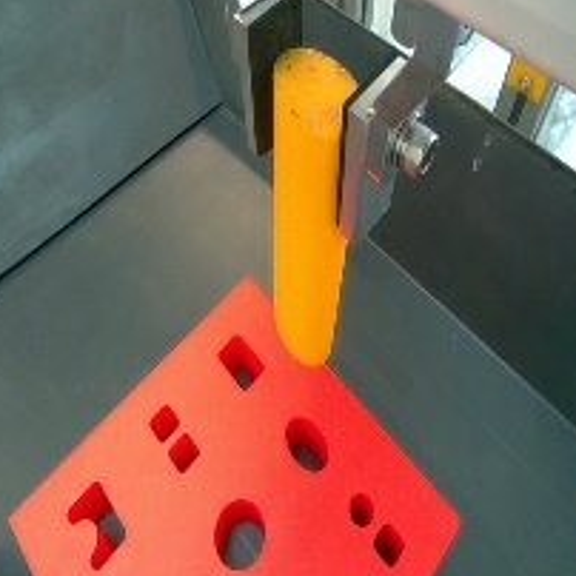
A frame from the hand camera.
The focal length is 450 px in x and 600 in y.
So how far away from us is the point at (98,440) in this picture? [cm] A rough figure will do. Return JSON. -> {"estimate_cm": 35}
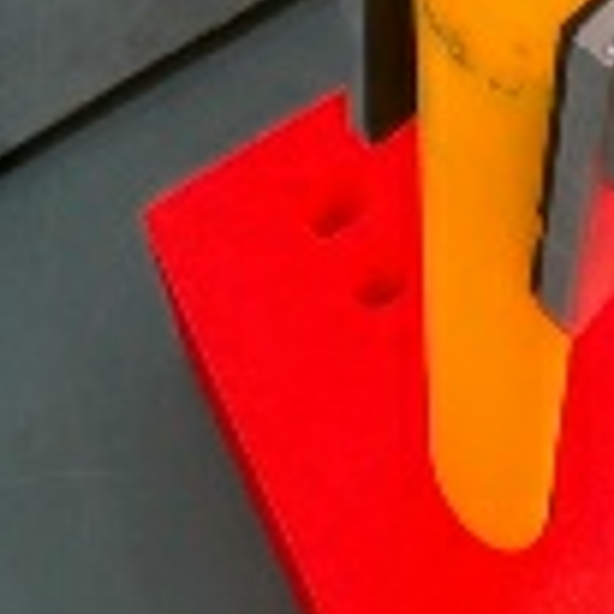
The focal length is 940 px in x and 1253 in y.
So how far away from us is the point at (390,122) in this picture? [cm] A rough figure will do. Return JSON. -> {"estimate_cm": 16}
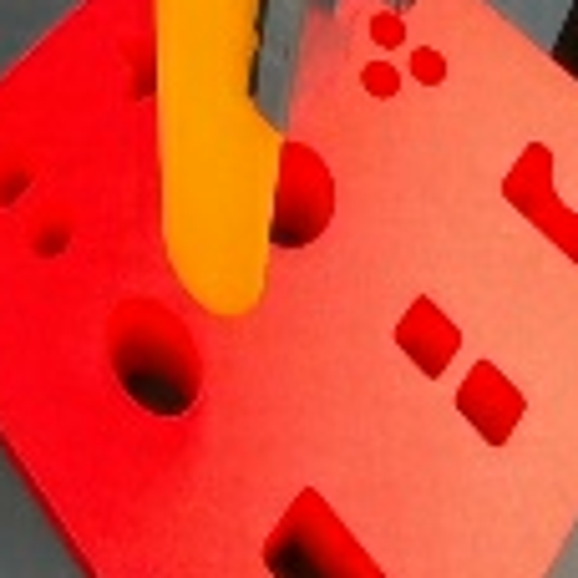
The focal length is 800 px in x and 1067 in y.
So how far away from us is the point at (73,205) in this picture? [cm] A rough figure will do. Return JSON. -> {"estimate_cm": 29}
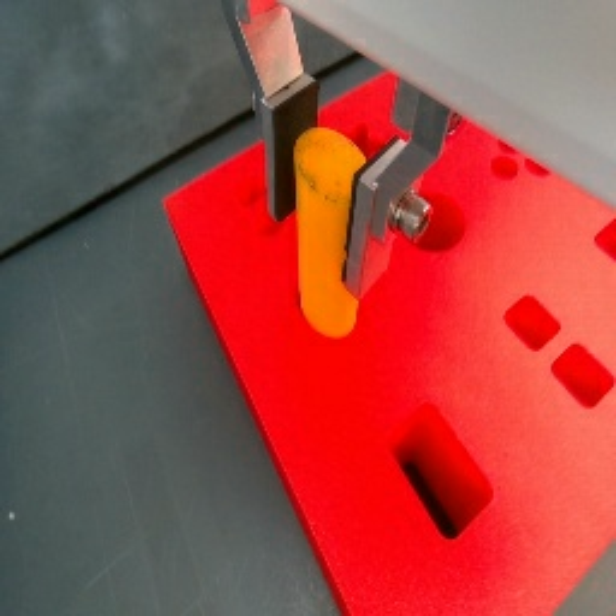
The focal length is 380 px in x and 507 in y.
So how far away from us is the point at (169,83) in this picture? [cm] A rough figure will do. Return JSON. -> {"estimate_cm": 32}
